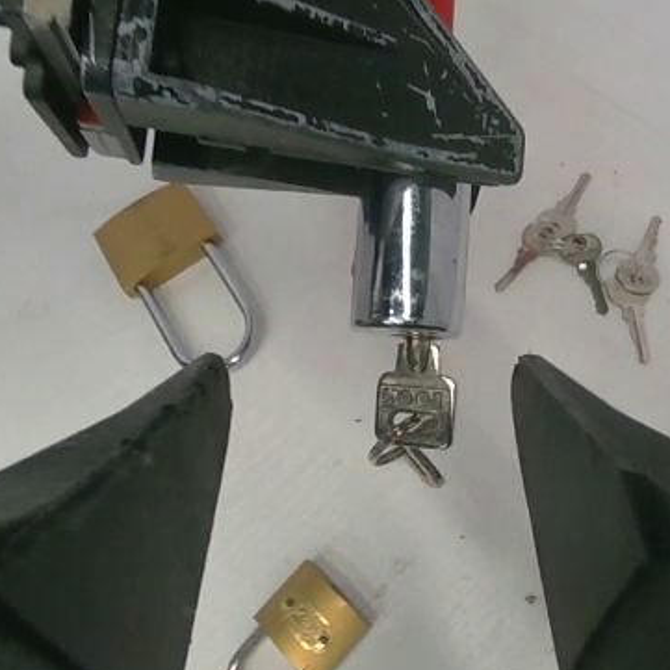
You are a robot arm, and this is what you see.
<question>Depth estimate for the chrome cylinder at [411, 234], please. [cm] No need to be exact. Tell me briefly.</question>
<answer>In this image, the depth of the chrome cylinder at [411, 234] is roughly 15 cm.</answer>
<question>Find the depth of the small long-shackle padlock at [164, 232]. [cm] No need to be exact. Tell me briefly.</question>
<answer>The depth of the small long-shackle padlock at [164, 232] is 38 cm.</answer>
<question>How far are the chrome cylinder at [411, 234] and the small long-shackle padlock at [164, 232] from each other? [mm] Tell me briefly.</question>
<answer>The chrome cylinder at [411, 234] and the small long-shackle padlock at [164, 232] are 257 mm apart.</answer>
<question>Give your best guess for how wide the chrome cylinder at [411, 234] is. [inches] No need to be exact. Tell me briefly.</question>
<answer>The true width of the chrome cylinder at [411, 234] is 1 in.</answer>
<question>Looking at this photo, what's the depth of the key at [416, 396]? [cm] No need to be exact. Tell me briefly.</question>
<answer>From the lens, the key at [416, 396] is about 15 cm away.</answer>
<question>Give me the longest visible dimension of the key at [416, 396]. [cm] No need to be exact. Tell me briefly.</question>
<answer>Physically, the key at [416, 396] is about 2 cm in length.</answer>
